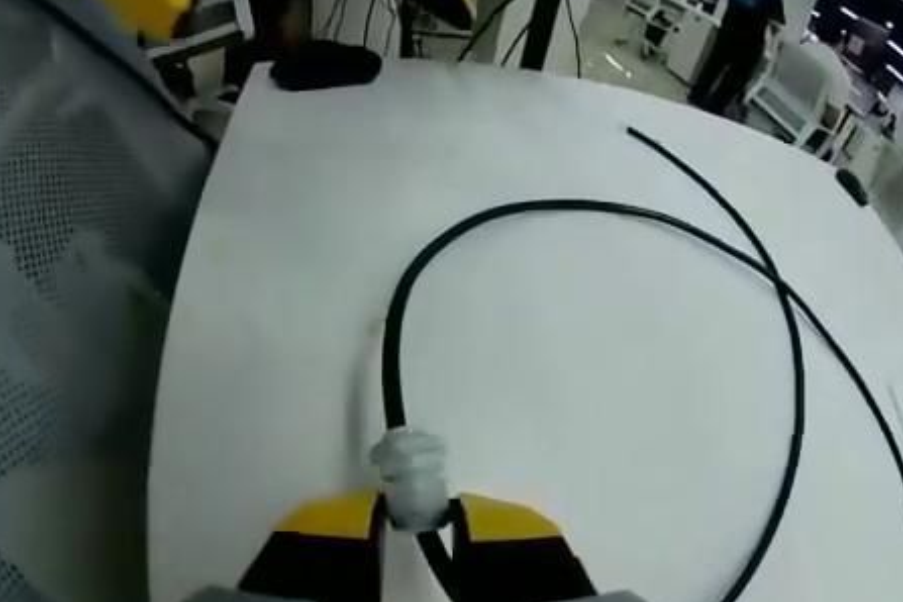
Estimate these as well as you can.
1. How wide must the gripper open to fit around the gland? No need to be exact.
0.02 m
